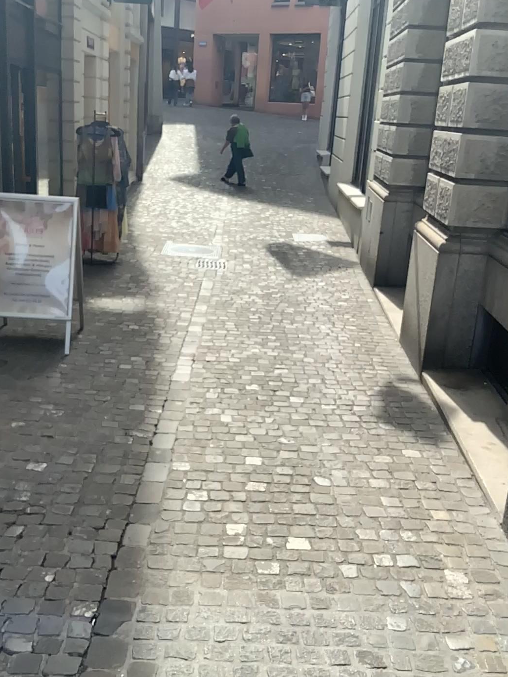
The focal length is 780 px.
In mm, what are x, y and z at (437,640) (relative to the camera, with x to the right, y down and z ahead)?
(620, 1019, 2643)

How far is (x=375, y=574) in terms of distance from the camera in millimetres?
3030

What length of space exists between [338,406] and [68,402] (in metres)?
1.67

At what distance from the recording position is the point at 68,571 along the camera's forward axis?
9.56ft

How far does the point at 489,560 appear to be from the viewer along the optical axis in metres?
3.18

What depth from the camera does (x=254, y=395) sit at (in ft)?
16.2

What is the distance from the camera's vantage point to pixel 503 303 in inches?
191

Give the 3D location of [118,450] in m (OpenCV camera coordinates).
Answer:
(-0.70, 0.58, 4.03)

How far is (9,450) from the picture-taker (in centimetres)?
393

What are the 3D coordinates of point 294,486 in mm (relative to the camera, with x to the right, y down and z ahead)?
(197, 715, 3761)

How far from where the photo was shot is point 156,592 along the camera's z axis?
2823 mm

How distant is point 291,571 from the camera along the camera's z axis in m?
3.02

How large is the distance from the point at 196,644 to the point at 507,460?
217 cm

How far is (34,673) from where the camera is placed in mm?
2350

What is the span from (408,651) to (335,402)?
249 centimetres
